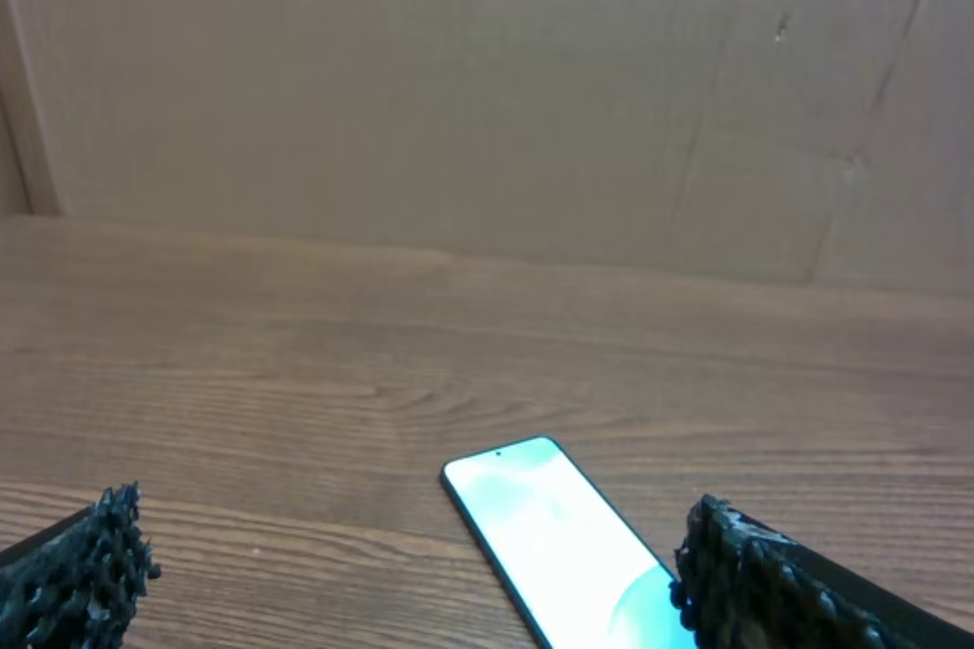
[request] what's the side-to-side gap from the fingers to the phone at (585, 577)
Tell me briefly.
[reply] Should be 7.9 centimetres to the right.
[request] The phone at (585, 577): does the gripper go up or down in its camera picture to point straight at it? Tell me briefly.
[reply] In the picture, down.
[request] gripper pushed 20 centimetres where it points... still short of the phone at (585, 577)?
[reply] nope
